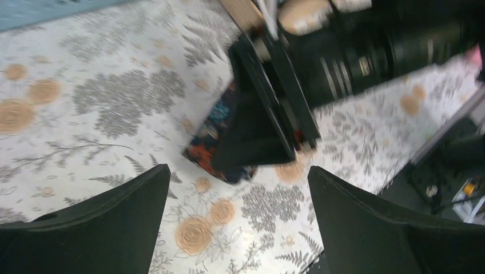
To center on the light blue plastic basket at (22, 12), the arm must translate left.
Ignoring sideways offset, the light blue plastic basket is ahead of the fingertips along the gripper's axis by 20.9 centimeters.
To grasp the flower-printed table cover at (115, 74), the jaws have to slide left.
Straight-line range from the fingertips to the dark blue floral cloth at (199, 151): 8.4 centimeters.
The axial distance from the jaws to the flower-printed table cover is 17.9 centimeters.
